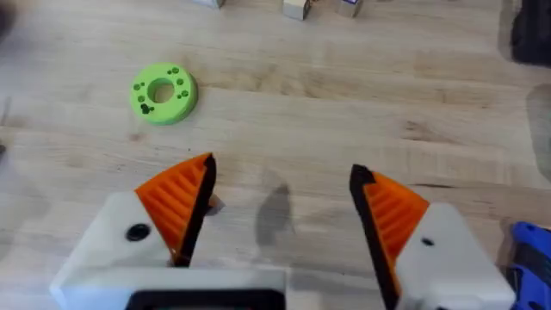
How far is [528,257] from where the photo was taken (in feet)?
1.157

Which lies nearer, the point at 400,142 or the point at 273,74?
the point at 400,142

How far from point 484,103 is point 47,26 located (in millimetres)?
650

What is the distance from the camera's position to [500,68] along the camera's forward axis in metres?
0.435

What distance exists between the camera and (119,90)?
1.493 ft

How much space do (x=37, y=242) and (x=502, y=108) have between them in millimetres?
639

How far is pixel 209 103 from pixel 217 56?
7.4 centimetres

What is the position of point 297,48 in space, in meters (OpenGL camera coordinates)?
(0.026, 0.147, -0.457)

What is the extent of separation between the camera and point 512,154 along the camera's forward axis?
1.337ft

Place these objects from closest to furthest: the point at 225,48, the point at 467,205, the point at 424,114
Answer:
the point at 467,205, the point at 424,114, the point at 225,48

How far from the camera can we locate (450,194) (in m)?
0.400

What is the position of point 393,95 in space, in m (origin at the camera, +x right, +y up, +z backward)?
(0.156, 0.076, -0.434)

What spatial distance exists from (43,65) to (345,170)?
0.469 metres

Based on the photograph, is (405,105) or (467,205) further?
(405,105)

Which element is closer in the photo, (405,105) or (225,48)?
(405,105)

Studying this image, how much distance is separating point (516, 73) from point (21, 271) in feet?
2.317

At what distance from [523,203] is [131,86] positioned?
54.7 centimetres

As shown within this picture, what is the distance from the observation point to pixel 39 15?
0.492 meters

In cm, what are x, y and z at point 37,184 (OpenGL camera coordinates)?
(-32.9, -4.7, -42.9)

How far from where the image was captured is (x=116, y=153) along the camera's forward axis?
0.433 m

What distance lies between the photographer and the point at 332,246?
393 mm

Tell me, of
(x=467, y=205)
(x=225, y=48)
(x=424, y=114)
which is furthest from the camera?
(x=225, y=48)

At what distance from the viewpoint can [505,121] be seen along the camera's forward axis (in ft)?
1.370
